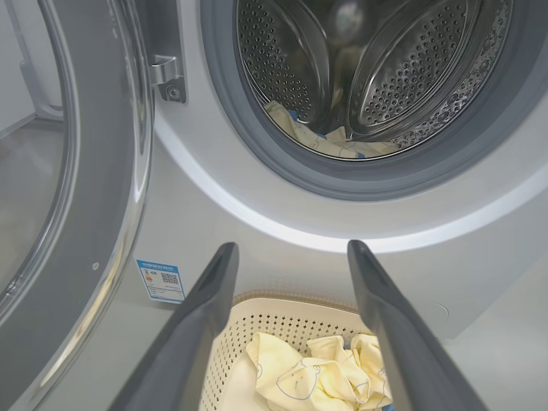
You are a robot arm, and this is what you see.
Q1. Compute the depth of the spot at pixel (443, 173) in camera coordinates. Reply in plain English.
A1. It's 31.0 cm away.

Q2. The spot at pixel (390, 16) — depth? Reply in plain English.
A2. 48.7 cm from the camera.

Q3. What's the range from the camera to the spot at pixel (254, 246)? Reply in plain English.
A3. Roughly 37.3 cm.

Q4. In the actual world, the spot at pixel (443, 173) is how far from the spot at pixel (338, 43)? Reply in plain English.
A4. Best guess: 36.3 cm.

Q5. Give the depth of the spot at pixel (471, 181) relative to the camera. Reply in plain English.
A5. Its depth is about 29.9 cm.

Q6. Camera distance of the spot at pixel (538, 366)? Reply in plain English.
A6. Around 53.7 cm.

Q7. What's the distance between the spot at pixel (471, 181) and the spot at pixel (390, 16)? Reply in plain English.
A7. Somewhere around 37.2 cm.

